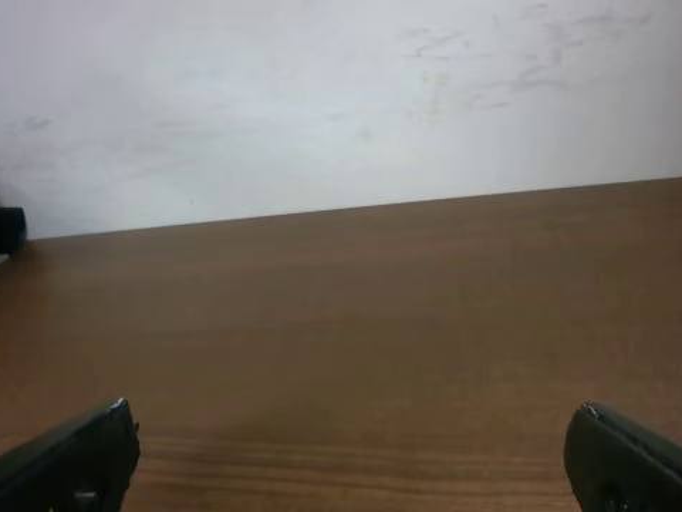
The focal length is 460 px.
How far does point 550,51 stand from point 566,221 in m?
0.19

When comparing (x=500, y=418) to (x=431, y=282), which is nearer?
(x=500, y=418)

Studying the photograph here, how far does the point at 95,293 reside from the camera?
1.797 feet

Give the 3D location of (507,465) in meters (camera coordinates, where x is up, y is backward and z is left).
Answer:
(-0.122, -0.264, -0.097)

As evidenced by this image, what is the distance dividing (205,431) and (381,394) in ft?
0.42

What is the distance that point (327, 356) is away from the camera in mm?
377

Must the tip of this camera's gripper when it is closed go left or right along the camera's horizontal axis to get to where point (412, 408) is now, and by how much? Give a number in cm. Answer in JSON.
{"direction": "right", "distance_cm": 4.7}

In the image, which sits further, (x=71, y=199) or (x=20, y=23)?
(x=71, y=199)

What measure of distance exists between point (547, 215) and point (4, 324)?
0.63m

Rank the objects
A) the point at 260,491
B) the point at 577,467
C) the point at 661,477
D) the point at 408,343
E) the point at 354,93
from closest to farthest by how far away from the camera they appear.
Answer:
the point at 661,477 < the point at 577,467 < the point at 260,491 < the point at 408,343 < the point at 354,93

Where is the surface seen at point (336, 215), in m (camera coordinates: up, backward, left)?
(0.055, -0.628, 0.006)

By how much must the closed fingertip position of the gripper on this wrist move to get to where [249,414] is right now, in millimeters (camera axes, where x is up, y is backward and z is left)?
(-80, -240, 68)

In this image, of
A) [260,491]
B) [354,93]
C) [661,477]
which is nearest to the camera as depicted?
[661,477]

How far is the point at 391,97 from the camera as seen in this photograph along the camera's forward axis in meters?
0.56

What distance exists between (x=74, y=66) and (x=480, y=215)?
0.56m

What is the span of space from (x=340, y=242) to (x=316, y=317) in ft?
0.49

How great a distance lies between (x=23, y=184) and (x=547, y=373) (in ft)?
2.50

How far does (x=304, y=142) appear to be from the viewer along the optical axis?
0.61m

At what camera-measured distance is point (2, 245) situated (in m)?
0.71

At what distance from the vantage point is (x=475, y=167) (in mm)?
588

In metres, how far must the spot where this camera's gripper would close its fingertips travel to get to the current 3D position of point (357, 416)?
0.23

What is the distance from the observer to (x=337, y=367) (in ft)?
1.19

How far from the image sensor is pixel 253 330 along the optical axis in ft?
1.40

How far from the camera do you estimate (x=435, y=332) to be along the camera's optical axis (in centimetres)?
37.9

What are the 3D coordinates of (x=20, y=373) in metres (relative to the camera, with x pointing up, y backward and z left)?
(-0.110, -0.434, 0.299)

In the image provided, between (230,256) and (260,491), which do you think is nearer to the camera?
(260,491)

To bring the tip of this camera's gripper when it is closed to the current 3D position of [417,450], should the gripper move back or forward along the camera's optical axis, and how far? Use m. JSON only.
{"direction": "forward", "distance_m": 0.189}
